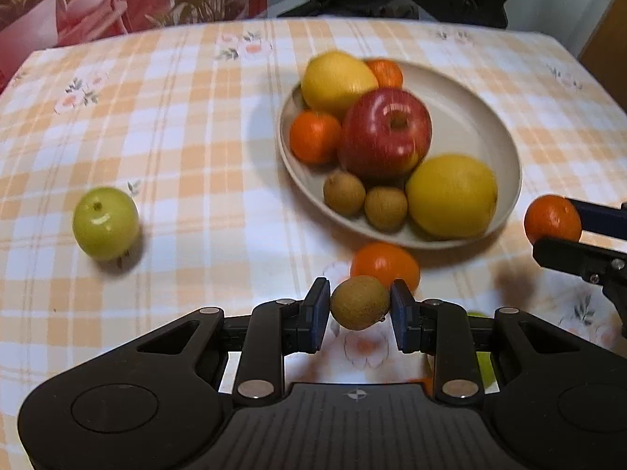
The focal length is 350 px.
Does the plate near <476, 122> come after or before the image centre in a left-to-right scan?
after

If a laser pointer held at the yellow citrus put its dot on the green apple near <105, 223>, in which direction across the image was it shining, left or right?
left

Which side edge of the image is the yellow citrus not close to, right or left?
left

To give the red apple near <387, 138> more sideways clearance from the green apple near <105, 223>, which way should the red apple near <387, 138> be slid in the image, left or right?
right

